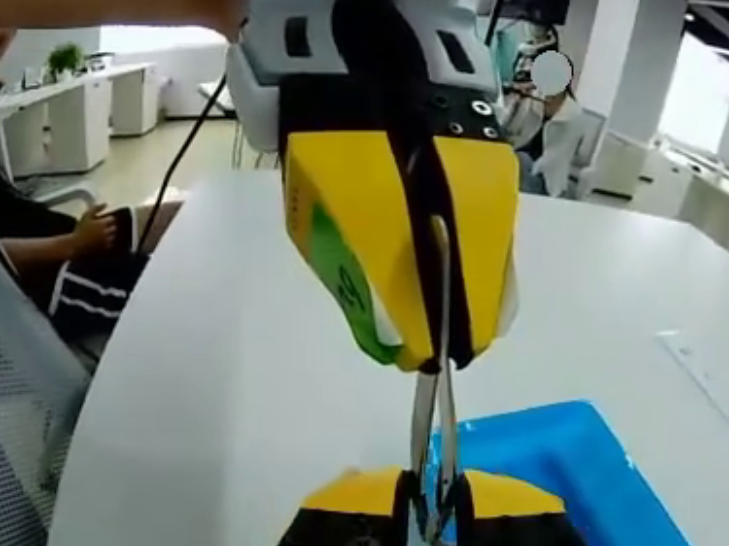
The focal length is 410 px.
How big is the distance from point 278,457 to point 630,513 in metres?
0.22

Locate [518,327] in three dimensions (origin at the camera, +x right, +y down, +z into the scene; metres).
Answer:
(0.152, 0.054, 0.386)

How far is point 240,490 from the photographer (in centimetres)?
21.5

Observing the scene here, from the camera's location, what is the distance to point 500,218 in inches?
3.18

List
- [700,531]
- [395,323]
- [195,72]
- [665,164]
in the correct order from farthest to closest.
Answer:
[195,72] → [665,164] → [700,531] → [395,323]

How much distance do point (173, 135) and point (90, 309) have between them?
139.38 inches

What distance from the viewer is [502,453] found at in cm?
23.3

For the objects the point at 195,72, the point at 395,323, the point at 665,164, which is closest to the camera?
the point at 395,323

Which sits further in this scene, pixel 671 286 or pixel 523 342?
pixel 671 286

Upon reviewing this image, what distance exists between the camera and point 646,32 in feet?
9.46

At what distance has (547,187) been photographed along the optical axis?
205.6 centimetres

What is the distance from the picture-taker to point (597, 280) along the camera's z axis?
495 mm

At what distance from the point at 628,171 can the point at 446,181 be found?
13.526 feet

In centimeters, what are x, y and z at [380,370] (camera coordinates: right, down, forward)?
(1.1, 7.6, 31.8)

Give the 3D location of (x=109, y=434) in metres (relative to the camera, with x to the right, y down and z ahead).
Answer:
(-0.181, 0.106, 0.228)

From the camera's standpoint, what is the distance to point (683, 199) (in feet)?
7.70

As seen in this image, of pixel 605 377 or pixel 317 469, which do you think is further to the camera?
pixel 605 377

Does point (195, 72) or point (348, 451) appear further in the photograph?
point (195, 72)

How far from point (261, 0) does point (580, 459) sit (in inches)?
11.72

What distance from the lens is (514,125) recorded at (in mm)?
1960

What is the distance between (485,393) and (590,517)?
0.13 meters

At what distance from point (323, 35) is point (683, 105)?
5549mm

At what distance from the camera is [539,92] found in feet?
5.97
